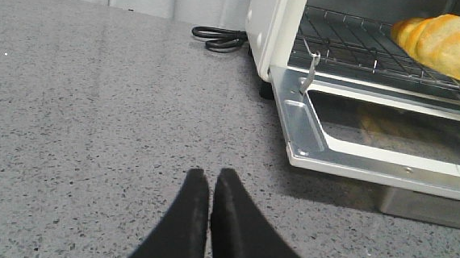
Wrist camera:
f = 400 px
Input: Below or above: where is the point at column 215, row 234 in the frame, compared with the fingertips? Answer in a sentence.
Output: In the frame, the point at column 215, row 234 is below the fingertips.
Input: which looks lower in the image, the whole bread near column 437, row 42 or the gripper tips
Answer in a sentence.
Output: In the image, the gripper tips appear lower than the whole bread near column 437, row 42.
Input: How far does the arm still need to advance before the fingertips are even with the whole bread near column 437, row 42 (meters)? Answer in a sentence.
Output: Measured along the approach axis, the fingertips are short of the whole bread near column 437, row 42 by 0.266 meters.
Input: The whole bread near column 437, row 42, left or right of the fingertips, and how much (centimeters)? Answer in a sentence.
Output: The left/right gap between the gripper fingers and the whole bread near column 437, row 42 measures 21.4 centimeters to the right.
